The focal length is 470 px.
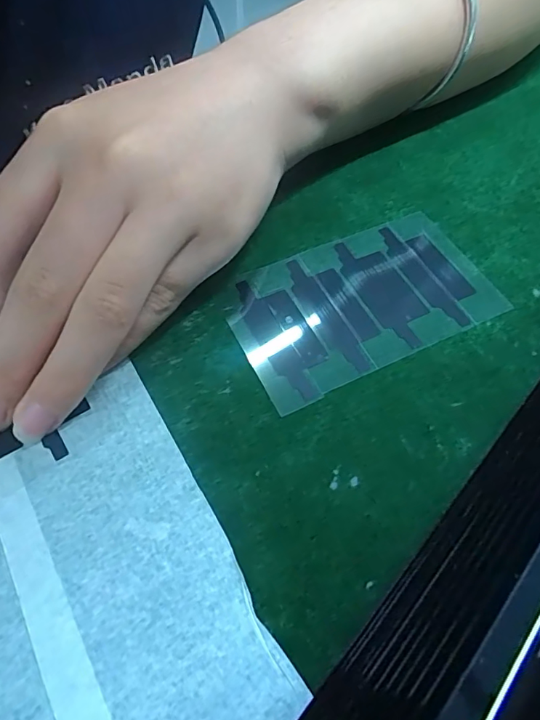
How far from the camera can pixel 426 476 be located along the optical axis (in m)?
0.14

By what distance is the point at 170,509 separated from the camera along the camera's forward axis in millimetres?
130

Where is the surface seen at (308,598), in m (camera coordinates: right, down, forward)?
(0.010, 0.059, 0.120)

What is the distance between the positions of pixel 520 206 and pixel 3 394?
20.5 centimetres

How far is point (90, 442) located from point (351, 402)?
80mm

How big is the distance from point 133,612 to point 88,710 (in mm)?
20

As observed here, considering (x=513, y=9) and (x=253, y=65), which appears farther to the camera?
(x=513, y=9)

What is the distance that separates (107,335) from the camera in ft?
0.42

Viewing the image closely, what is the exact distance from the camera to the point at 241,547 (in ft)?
0.41

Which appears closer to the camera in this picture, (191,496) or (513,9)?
(191,496)

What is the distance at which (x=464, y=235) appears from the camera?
185 millimetres

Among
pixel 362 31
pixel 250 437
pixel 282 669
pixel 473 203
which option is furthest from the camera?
pixel 473 203

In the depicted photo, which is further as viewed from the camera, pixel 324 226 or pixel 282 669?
pixel 324 226

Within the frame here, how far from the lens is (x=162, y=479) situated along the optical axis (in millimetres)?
134

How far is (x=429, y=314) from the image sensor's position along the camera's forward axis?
165 millimetres

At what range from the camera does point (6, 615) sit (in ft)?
0.38

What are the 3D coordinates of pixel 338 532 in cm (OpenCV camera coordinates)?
(1.8, 4.6, 12.8)

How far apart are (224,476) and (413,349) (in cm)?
7.5

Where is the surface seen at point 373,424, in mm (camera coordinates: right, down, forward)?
(32, 20, 144)

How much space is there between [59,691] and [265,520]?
6.0cm

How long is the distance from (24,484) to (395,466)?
10.5 centimetres

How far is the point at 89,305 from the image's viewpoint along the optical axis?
4.96 inches

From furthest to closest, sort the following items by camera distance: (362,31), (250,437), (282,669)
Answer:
(362,31) → (250,437) → (282,669)
